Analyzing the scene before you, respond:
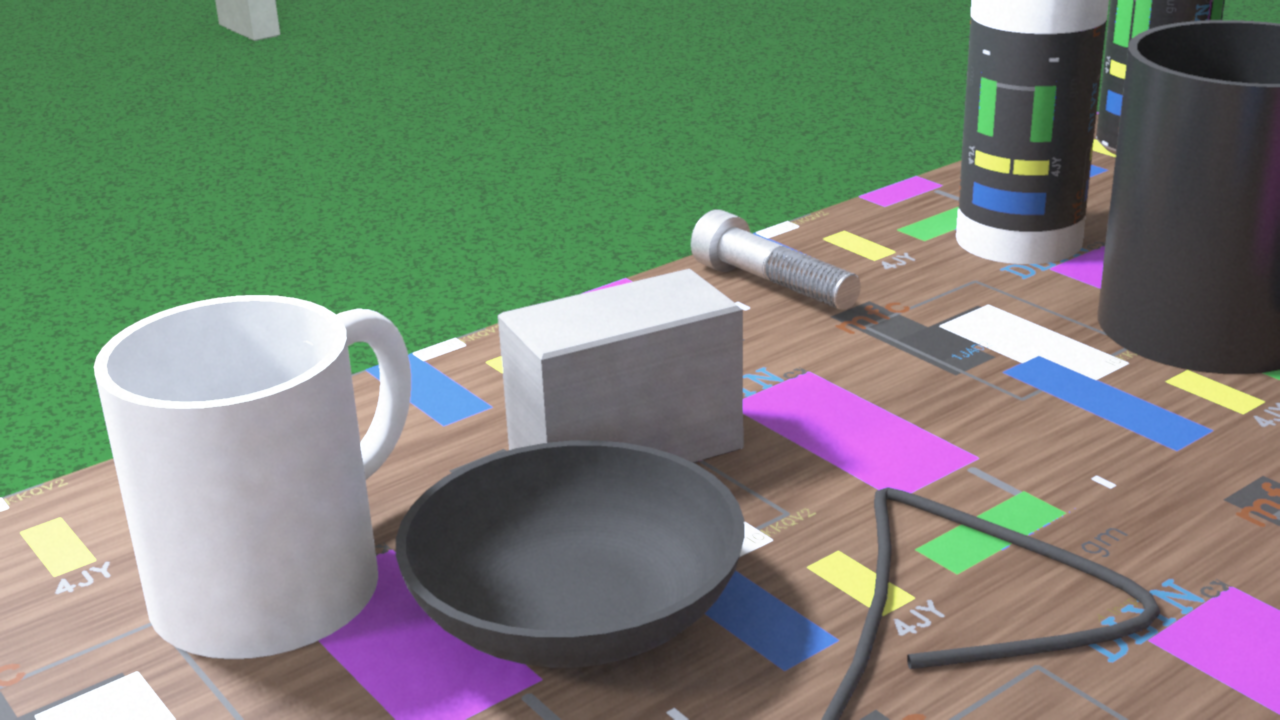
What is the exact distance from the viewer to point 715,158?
8.615 feet

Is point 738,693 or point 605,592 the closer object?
point 738,693

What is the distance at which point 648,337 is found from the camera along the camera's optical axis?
500mm

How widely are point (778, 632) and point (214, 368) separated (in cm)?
18.8

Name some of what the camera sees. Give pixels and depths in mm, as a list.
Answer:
- mug (250, 468): 417 mm
- bowl (571, 551): 480 mm

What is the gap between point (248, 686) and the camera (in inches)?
17.05

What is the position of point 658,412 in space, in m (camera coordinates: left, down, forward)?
(-0.006, 0.017, 0.514)

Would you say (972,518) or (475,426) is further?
(475,426)

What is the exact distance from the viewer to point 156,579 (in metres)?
0.44

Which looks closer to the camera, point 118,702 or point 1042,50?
point 118,702

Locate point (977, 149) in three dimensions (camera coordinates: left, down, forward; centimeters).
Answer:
(-14.4, -9.0, 65.9)

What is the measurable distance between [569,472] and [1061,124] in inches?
11.05

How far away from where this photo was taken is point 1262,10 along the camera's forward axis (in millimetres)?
3325

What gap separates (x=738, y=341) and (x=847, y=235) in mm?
202

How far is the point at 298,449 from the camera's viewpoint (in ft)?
1.39

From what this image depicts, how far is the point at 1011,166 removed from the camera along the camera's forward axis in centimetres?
65.0

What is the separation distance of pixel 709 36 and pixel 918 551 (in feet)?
9.54

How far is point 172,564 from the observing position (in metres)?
0.43
